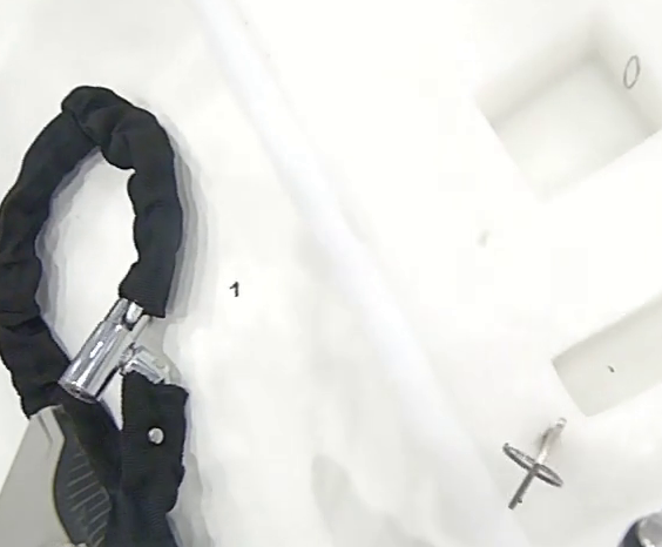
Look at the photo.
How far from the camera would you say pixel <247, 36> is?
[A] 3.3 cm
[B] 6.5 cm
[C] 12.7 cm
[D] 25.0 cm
D
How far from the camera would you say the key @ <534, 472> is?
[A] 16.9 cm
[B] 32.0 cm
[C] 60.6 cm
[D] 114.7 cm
A
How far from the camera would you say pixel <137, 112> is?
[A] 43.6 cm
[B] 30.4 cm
B
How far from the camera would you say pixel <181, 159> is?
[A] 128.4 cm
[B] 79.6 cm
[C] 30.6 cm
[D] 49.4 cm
C
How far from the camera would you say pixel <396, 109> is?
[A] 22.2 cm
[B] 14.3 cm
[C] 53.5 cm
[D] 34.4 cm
A
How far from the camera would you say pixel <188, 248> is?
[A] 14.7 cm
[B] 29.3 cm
B
